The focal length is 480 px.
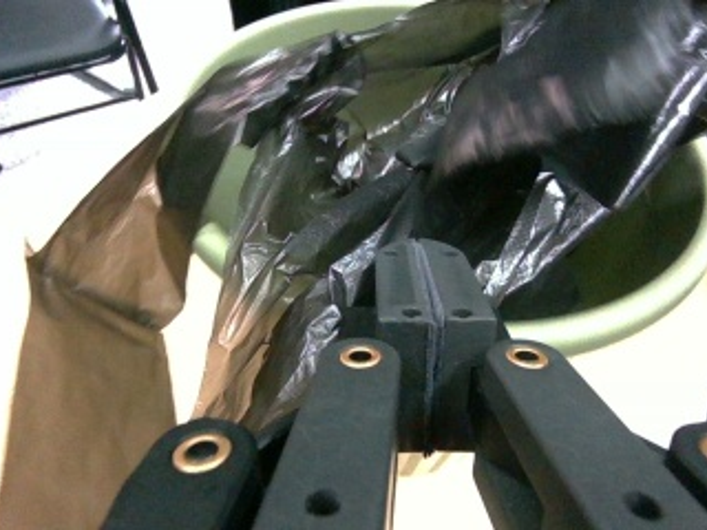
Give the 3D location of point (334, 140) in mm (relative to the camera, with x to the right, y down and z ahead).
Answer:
(-7, -46, 179)

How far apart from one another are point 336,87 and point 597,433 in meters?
0.156

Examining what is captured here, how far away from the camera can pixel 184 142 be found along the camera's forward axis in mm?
181

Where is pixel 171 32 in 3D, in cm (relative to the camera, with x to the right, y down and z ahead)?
(-72.9, -93.4, 194.0)

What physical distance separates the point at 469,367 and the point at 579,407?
0.022 m

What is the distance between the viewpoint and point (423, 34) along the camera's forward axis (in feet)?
0.594

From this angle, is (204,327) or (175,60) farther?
(175,60)

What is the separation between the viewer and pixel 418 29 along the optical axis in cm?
18.1

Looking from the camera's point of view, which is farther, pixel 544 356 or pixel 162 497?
pixel 544 356

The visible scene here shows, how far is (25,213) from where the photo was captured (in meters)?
0.427

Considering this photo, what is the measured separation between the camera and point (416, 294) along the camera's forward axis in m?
0.088

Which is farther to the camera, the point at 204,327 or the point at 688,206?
the point at 204,327

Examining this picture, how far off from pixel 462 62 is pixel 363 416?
0.522 ft

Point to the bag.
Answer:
(102, 332)

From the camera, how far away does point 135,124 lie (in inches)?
20.30

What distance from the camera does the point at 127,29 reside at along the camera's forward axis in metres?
1.040

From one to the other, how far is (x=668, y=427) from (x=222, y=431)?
349 mm

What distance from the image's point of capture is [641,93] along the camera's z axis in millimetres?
105
